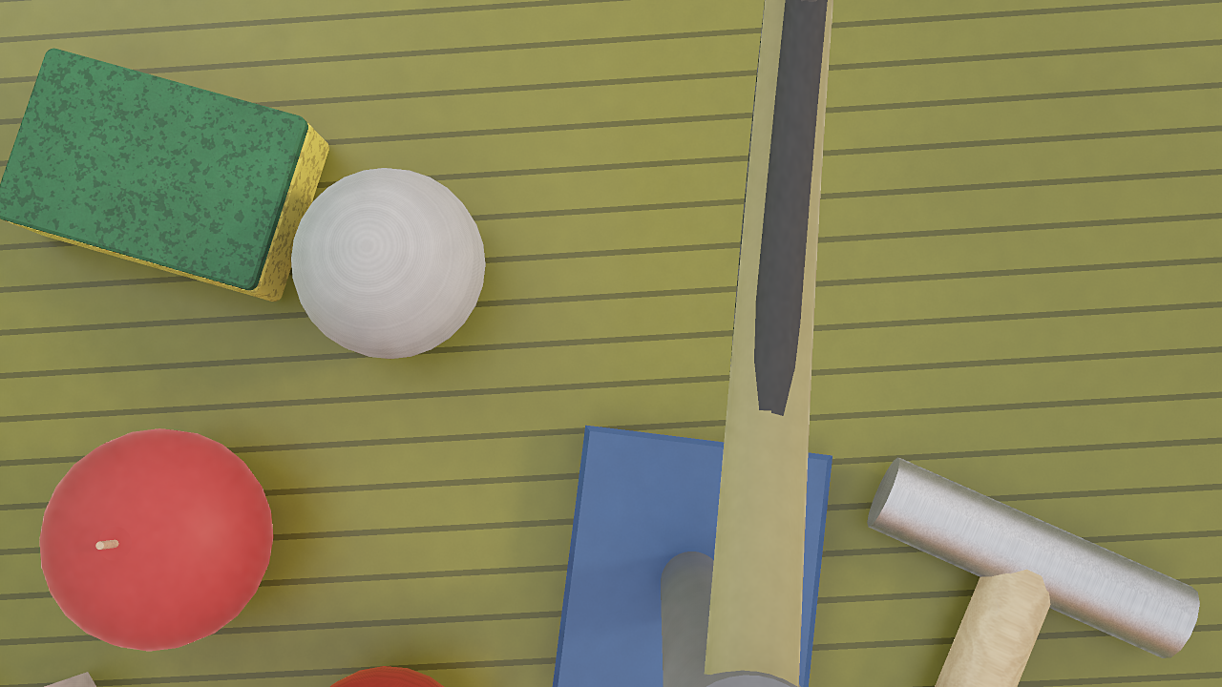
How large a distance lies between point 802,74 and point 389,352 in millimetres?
234

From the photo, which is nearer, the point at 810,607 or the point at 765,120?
the point at 765,120

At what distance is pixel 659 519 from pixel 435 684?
95mm

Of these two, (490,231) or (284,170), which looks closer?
(284,170)

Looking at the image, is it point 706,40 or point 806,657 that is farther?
point 706,40

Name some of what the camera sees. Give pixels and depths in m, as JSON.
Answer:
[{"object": "sponge", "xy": [162, 174], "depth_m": 0.428}, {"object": "hammer", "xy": [1024, 577], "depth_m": 0.410}]

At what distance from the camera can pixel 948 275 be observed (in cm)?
44.8

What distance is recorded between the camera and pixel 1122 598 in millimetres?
407

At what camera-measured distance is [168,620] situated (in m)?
0.39

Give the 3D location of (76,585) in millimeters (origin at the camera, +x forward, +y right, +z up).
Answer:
(382, -170, -77)

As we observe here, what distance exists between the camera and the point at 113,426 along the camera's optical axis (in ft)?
1.49

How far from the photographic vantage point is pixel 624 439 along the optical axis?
43.0cm

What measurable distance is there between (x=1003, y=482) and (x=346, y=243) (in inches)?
9.79

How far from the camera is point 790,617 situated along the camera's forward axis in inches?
6.71

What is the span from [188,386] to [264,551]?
8.1 cm

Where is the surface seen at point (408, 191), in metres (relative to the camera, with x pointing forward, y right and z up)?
(0.400, -0.068, 0.051)

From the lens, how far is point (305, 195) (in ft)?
1.47

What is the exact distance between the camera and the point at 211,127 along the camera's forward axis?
0.43 metres
